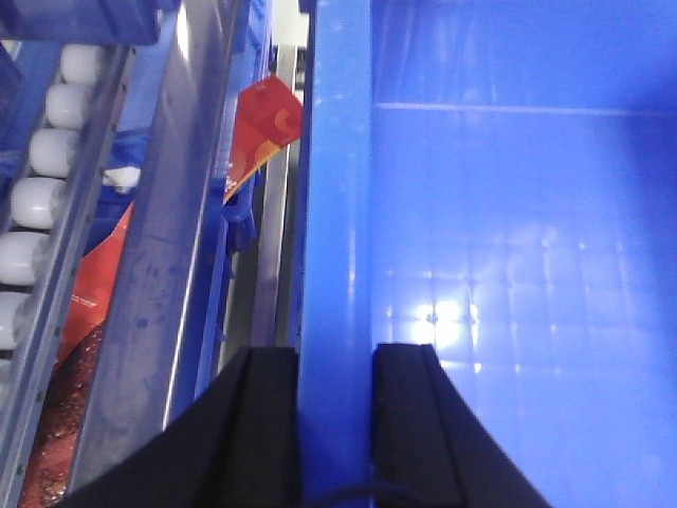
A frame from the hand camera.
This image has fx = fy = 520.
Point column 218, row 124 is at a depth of 312 mm.
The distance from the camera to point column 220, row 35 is 339 mm.
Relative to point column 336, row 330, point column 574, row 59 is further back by 181 mm.
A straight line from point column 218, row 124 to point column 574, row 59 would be 205 mm long.
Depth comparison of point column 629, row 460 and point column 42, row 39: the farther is point column 42, row 39.
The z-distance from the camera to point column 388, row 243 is 303 mm.
